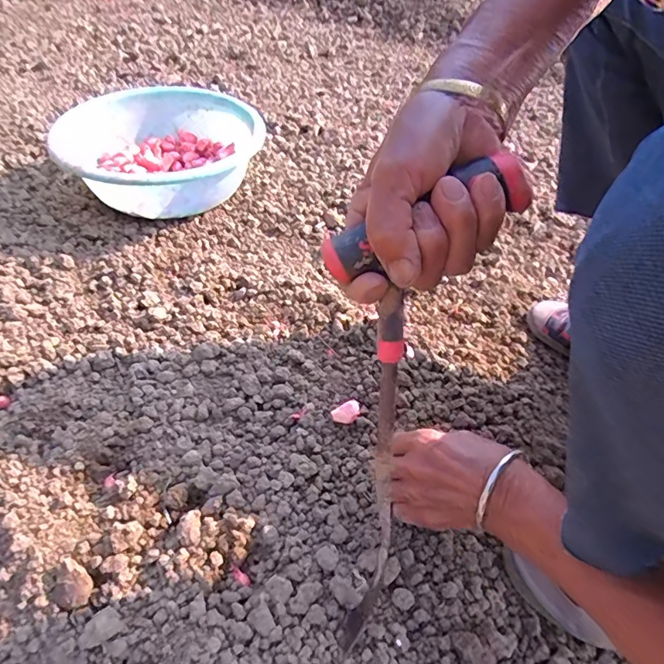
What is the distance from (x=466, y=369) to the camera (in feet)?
1.870

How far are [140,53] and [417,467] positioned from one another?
1.457 metres

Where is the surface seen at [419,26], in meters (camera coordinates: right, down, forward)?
(0.322, -1.120, 1.739)

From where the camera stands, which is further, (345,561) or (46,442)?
(46,442)

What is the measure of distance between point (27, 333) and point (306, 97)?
91.3 cm

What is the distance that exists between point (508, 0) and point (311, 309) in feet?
1.319

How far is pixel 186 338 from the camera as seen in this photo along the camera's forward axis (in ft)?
1.896

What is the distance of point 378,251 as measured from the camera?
0.254 meters

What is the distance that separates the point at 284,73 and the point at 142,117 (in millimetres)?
628

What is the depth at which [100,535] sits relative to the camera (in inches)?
15.85

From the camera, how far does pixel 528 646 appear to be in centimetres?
37.1

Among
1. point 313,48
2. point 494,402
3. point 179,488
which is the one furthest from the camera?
point 313,48

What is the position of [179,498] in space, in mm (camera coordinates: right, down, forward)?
(-136, 149, 425)

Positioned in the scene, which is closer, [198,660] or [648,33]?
[198,660]

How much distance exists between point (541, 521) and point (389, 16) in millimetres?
1988

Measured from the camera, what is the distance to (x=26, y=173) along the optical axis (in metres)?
0.843

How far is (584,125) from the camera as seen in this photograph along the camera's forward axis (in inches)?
19.14

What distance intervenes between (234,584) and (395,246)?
316 mm

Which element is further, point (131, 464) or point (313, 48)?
point (313, 48)

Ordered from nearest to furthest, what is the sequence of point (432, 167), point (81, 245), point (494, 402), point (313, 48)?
point (432, 167)
point (494, 402)
point (81, 245)
point (313, 48)

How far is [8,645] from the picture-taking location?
37.0 centimetres

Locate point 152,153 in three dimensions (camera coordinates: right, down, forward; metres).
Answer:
(-0.320, -0.318, 0.846)

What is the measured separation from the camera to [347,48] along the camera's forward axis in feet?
5.219
